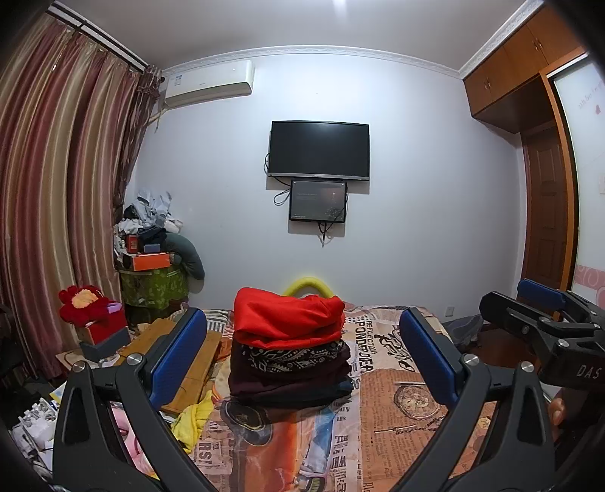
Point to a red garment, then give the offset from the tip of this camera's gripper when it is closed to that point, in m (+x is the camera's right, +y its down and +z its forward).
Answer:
(287, 320), offset (-0.026, 0.098, 0.260)

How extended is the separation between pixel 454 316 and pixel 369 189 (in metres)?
1.325

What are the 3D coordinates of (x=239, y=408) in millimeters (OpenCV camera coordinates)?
(-139, 358, 403)

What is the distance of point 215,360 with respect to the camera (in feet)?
2.382

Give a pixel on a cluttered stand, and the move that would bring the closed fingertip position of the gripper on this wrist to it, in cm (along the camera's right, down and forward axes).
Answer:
(155, 257), offset (-90.2, 4.8, 108.5)

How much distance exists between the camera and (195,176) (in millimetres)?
1589

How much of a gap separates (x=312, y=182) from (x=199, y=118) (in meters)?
1.085

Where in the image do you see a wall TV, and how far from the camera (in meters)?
(320, 150), 1.492 meters

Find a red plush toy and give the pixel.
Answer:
[89,307]

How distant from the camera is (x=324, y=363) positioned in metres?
0.417

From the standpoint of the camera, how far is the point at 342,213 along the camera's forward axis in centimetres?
152.9

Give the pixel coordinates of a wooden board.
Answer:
(197, 360)

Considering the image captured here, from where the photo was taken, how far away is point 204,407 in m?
0.387

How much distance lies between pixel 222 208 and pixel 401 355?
145.5 cm

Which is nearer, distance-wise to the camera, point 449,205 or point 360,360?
point 360,360

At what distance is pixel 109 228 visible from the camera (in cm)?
116.4

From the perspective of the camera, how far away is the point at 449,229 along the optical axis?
5.153ft

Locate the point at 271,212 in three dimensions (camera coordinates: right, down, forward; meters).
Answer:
(-0.223, -0.225, 1.606)

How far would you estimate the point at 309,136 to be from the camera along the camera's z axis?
148.6 centimetres

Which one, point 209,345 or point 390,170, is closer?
point 209,345

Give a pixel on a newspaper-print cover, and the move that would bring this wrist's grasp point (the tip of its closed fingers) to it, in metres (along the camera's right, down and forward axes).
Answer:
(397, 397), offset (0.231, 0.341, 0.315)

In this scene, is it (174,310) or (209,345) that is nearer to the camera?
(209,345)

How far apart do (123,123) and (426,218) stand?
246.5 centimetres
